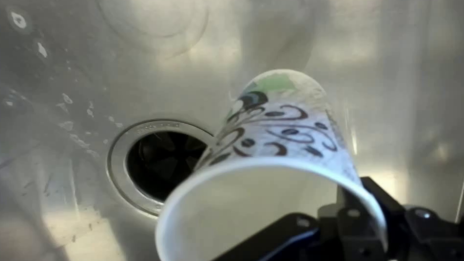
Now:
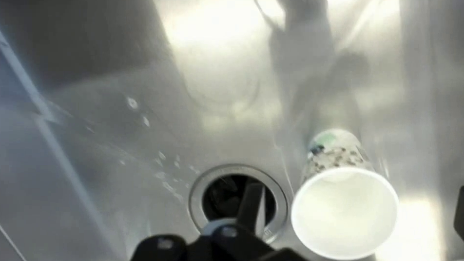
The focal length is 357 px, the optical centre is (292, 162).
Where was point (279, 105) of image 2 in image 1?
[236, 47]
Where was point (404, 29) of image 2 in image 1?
out of view
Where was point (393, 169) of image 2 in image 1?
[364, 140]
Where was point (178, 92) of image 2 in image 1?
[89, 12]
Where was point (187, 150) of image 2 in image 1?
[104, 96]
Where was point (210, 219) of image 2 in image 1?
[137, 183]
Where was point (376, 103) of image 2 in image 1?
[357, 59]
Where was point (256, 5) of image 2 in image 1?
out of view
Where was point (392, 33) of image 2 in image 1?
out of view
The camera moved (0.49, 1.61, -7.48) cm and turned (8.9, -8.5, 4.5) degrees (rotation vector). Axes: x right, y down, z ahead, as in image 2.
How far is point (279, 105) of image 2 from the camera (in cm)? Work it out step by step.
In image 1: (236, 47)
Lens distortion: small
Corrected for the turn = (236, 47) rotated by (-8.9, 8.5, -4.5) degrees = (284, 109)
Shift in x = 284 - 279 = 5 px, too small to triangulate
Depth by eye ≈ 36.5 cm
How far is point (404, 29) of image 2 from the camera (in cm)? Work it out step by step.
In image 1: out of view, so can't triangulate
Depth by eye ≈ 32.9 cm
